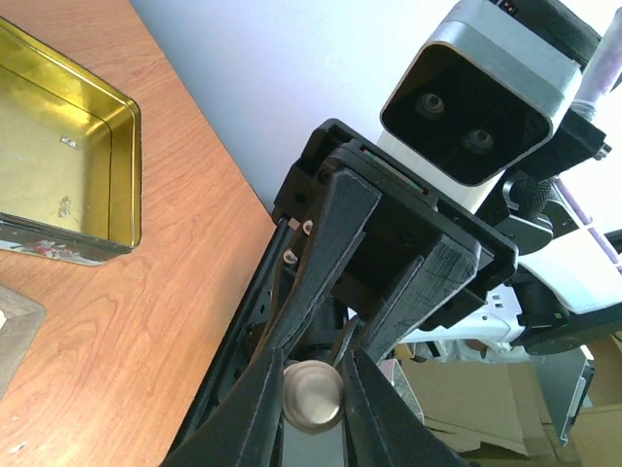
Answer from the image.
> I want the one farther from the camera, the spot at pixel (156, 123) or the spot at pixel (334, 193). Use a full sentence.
Comparing how far the spot at pixel (156, 123) and the spot at pixel (334, 193) are from the camera, the farther is the spot at pixel (156, 123).
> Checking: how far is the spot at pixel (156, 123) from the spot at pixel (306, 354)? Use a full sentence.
The straight-line distance between the spot at pixel (156, 123) and the spot at pixel (306, 354) is 13.8 inches.
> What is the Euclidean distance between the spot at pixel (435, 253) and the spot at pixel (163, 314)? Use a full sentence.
As the crow flies, the spot at pixel (435, 253) to the spot at pixel (163, 314) is 13.5 inches.
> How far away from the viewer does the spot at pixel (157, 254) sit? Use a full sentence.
The estimated depth of the spot at pixel (157, 254) from the camera is 16.7 inches.
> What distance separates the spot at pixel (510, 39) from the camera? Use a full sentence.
The spot at pixel (510, 39) is at a depth of 4.0 inches.
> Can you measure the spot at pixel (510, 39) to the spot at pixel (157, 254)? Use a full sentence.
Between the spot at pixel (510, 39) and the spot at pixel (157, 254), the distance is 15.8 inches.
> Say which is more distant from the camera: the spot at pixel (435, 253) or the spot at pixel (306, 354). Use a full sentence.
Of the spot at pixel (435, 253) and the spot at pixel (306, 354), the one with the larger depth is the spot at pixel (306, 354).
